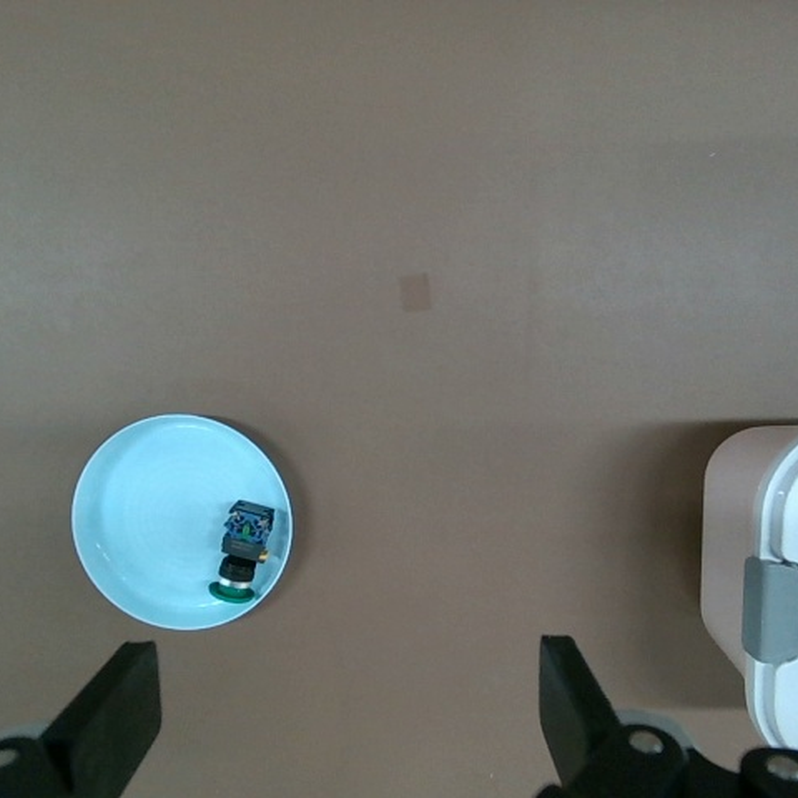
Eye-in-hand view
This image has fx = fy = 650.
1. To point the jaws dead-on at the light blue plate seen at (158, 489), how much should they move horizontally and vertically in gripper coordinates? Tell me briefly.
Shift 19.1 centimetres left and 4.2 centimetres down.
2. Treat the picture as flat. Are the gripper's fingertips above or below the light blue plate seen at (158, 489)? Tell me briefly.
In the picture, the gripper's fingertips are below the light blue plate seen at (158, 489).
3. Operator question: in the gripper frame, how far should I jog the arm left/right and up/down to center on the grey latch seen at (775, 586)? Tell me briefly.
Move the gripper 24.4 centimetres right and 6.8 centimetres down.
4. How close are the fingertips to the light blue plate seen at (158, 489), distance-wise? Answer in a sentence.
The fingertips are 42.9 centimetres from the light blue plate seen at (158, 489).
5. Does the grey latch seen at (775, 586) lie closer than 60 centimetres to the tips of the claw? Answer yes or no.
Yes.
